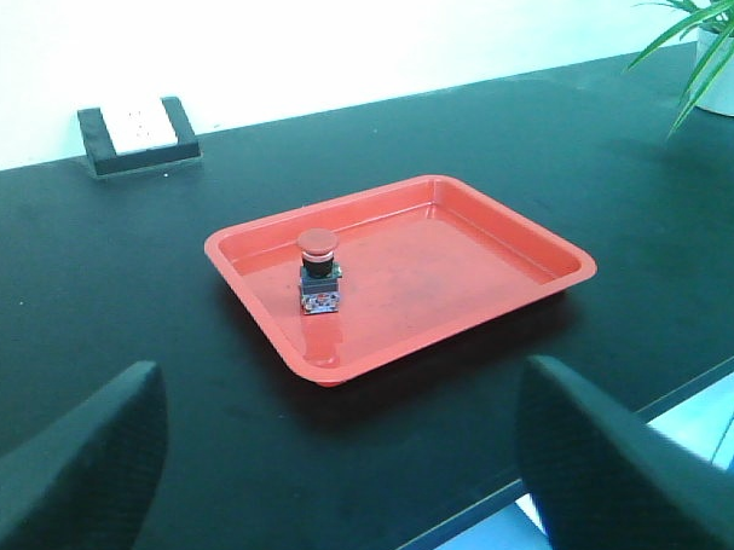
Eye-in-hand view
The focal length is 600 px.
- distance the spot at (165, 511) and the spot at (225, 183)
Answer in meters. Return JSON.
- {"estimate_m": 0.497}
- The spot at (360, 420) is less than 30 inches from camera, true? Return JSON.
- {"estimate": true}
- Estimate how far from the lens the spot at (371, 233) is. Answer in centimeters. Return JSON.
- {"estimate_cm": 69.0}
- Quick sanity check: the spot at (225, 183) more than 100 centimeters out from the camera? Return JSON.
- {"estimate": false}
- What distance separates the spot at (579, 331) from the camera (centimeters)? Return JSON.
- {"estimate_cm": 55.5}
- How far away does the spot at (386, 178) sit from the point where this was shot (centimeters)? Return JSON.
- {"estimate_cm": 81.9}
